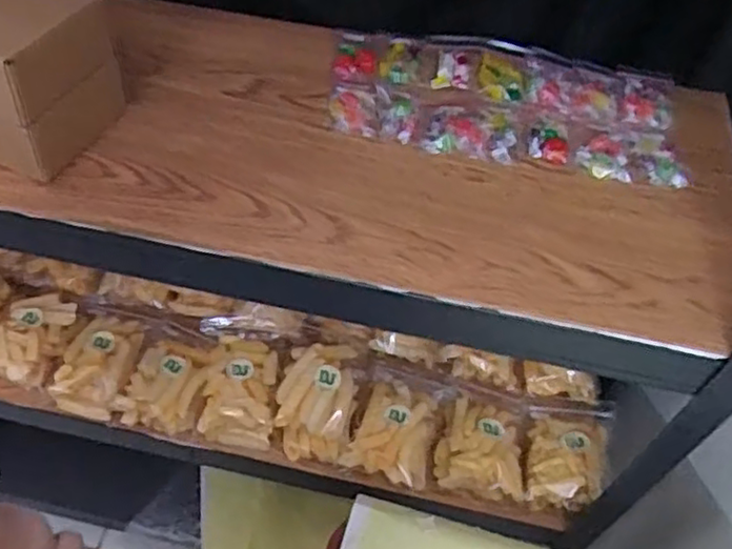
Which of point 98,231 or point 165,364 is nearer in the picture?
point 98,231

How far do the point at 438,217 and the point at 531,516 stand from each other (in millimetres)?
402

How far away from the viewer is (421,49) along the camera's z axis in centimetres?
66.7

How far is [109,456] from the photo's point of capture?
3.746 ft

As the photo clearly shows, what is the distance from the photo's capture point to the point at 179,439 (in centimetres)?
80.0

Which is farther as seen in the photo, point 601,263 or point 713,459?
point 713,459

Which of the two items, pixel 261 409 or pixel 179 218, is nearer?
pixel 179 218

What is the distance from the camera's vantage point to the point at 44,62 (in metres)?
0.486

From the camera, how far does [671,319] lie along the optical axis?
0.511 metres

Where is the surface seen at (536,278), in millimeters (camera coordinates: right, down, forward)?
(125, 3, 529)

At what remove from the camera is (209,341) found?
83.4 centimetres

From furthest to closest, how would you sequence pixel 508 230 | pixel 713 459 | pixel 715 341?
1. pixel 713 459
2. pixel 508 230
3. pixel 715 341

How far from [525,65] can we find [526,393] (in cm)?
38.9

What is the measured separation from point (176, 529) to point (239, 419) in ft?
1.508

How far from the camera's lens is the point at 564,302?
516 mm

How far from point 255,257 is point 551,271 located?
220 millimetres

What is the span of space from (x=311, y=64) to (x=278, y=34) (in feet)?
0.187

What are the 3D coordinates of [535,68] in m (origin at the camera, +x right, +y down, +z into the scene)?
(0.156, -0.189, 0.662)

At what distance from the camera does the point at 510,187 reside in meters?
0.587

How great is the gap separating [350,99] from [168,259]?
219 millimetres

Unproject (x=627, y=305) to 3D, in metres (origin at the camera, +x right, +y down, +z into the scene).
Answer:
(0.186, 0.022, 0.516)

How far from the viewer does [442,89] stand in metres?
0.642

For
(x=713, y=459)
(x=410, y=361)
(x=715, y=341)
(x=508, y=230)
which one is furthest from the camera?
(x=410, y=361)
